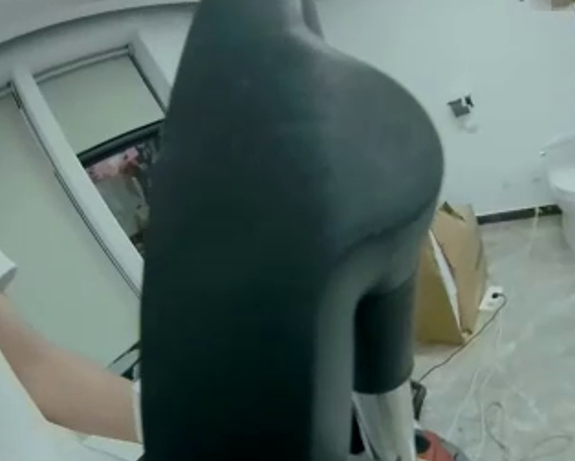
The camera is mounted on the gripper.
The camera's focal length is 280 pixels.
point-to-point distance pixel (68,268)–pixel (86,275) (centimetres): 11
depth to pixel (86,275) (centimetres): 140
distance camera to pixel (68,268) (centimetres): 135
estimated depth of pixel (429,385) (centimetres): 100
